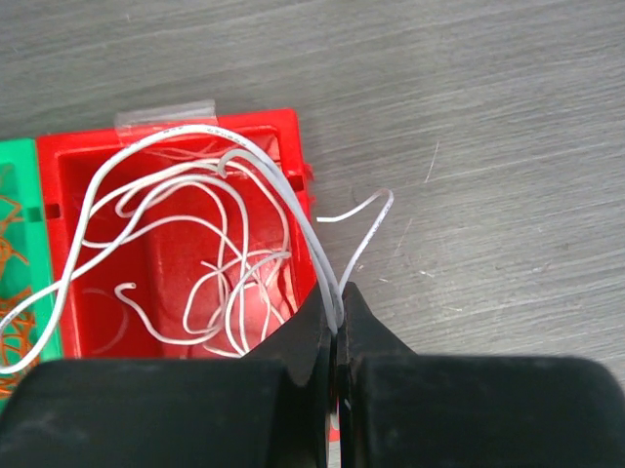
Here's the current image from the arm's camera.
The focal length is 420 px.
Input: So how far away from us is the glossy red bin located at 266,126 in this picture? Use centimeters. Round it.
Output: Its depth is about 19 cm.
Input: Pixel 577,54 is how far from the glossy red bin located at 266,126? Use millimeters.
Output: Approximately 216 mm.
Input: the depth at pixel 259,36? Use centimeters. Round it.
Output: 27 cm from the camera.
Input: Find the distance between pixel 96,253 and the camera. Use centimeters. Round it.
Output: 22 cm from the camera.
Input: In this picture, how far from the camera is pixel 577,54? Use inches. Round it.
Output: It's 10 in away.
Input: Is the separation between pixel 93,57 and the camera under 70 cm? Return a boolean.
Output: True
